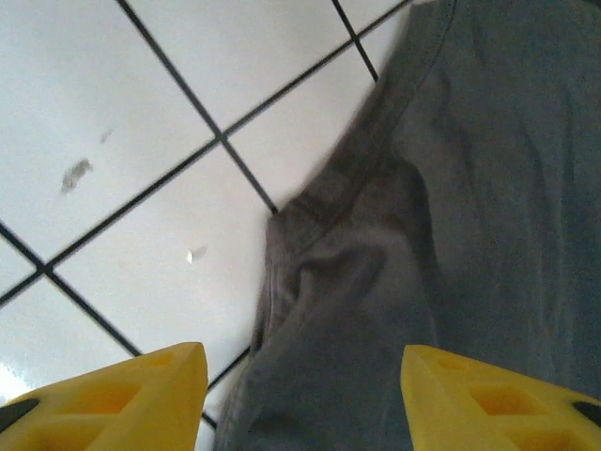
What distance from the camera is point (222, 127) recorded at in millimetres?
188

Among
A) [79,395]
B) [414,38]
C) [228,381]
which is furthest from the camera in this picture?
[414,38]

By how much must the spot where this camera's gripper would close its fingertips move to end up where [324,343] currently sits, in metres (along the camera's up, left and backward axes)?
(-0.036, -0.014, -0.132)

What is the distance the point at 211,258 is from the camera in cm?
19.3

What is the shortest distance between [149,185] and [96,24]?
0.072 meters

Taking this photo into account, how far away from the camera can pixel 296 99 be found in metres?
0.203

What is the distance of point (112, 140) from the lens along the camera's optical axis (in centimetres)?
16.8

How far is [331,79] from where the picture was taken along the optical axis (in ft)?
0.693

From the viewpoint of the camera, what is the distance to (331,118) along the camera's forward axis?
0.702 ft

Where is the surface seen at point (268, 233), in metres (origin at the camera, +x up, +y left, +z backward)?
(-0.003, 0.017, -0.204)

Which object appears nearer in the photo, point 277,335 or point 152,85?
point 152,85

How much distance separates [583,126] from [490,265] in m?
0.146

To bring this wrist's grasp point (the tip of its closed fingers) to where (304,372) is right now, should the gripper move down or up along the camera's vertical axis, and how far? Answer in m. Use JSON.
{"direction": "down", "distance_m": 0.052}

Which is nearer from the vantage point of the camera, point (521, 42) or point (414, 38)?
point (414, 38)

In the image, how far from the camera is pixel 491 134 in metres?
0.268

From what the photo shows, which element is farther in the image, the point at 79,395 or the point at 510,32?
the point at 510,32

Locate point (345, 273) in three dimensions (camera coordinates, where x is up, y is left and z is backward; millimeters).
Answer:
(-28, -28, -228)

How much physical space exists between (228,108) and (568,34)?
278 mm

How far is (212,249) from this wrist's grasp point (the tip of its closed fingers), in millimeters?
111

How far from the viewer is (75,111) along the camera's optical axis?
0.527 ft

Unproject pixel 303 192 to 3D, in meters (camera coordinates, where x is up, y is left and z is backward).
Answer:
(0.020, -0.003, -0.210)

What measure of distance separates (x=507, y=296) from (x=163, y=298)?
10.07 inches

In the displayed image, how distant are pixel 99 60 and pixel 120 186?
0.182 feet

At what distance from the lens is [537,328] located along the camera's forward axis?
1.013 ft

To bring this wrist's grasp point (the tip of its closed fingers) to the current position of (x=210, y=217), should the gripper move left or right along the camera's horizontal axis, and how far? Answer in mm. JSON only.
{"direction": "left", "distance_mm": 46}

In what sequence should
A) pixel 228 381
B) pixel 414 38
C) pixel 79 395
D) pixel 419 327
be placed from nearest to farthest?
pixel 79 395 → pixel 228 381 → pixel 414 38 → pixel 419 327

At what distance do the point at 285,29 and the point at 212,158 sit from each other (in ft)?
0.262
